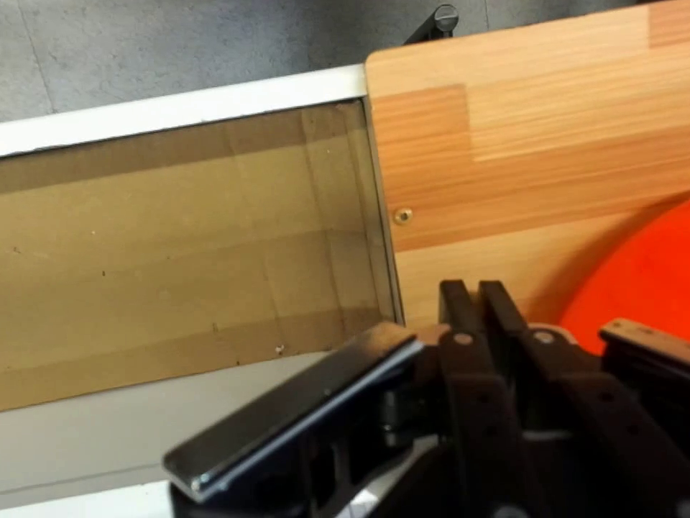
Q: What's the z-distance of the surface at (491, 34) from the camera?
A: Approx. 189mm.
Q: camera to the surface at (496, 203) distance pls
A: Approx. 205mm.
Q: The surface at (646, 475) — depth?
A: Approx. 74mm.
